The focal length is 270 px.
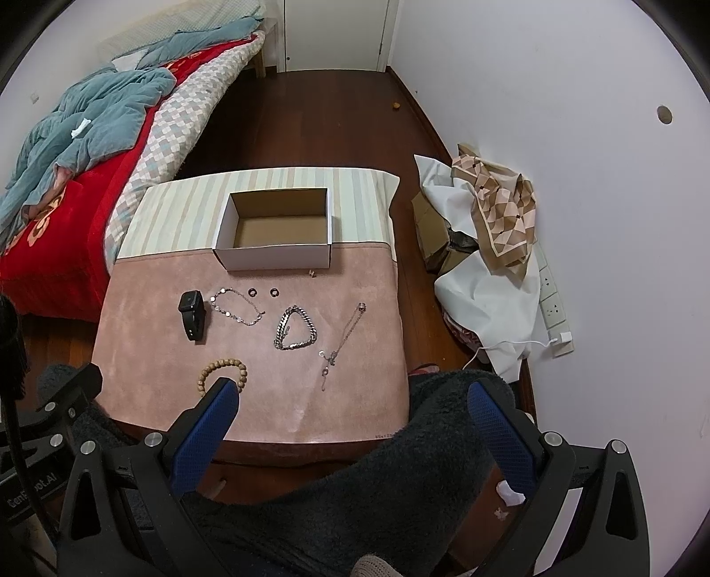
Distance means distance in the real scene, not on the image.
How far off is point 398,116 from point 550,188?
1214 mm

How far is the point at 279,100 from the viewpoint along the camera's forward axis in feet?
4.67

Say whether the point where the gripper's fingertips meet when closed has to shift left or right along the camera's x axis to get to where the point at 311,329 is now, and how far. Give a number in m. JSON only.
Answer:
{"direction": "left", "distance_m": 0.063}

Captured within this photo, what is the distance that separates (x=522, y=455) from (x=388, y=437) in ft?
1.08

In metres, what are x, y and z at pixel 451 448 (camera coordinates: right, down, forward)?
(0.113, 0.169, 0.268)

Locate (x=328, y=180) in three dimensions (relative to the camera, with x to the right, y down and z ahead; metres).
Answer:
(-0.052, -0.252, 0.531)

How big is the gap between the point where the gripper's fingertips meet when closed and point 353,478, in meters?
0.23

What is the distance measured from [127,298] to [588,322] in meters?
1.06

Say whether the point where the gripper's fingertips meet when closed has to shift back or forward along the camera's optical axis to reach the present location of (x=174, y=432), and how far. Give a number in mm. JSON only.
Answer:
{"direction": "back", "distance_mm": 63}

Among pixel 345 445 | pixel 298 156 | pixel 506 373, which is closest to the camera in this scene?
pixel 345 445

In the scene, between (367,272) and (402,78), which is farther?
(402,78)

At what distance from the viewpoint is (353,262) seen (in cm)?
45.9

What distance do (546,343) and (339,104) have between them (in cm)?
173.8

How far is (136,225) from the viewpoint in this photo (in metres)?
0.45

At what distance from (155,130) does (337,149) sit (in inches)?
35.14

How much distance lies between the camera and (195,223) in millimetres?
465

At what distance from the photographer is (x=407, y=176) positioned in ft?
3.90

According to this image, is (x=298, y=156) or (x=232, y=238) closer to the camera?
(x=232, y=238)

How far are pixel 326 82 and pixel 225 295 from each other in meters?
2.04

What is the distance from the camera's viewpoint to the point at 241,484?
2.214 feet

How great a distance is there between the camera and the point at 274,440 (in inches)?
13.31

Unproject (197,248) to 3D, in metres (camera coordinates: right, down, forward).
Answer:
(-0.289, -0.098, 0.444)

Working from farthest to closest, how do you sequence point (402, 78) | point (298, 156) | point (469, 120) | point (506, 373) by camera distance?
point (402, 78), point (298, 156), point (469, 120), point (506, 373)

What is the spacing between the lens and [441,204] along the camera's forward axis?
830mm

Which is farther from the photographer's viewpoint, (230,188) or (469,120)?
(469,120)

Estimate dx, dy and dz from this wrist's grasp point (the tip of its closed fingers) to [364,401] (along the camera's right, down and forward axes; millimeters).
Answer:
(15, 105, 244)

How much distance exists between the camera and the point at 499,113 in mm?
717
